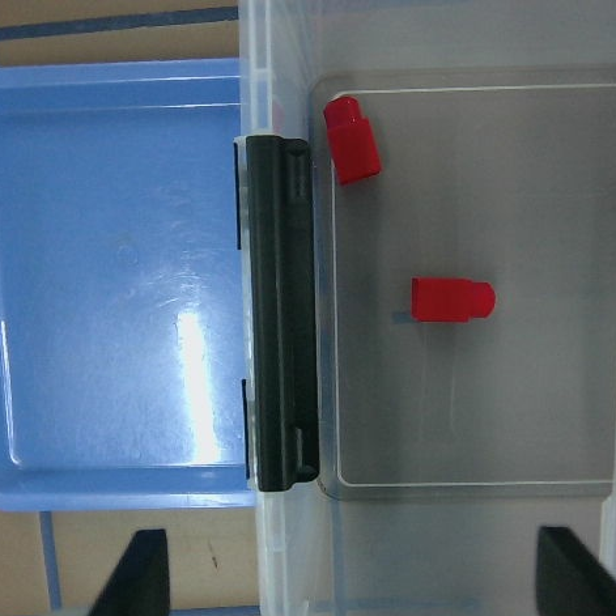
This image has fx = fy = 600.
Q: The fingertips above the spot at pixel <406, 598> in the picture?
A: Yes
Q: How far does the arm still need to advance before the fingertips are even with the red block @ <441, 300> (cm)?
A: 28.4 centimetres
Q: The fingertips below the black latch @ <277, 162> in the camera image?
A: Yes
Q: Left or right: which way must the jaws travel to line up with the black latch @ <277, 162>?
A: Left
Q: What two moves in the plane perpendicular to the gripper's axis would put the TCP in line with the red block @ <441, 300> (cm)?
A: Right: 8.3 centimetres, up: 4.0 centimetres
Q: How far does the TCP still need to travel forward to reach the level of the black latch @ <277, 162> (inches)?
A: 5.9 inches
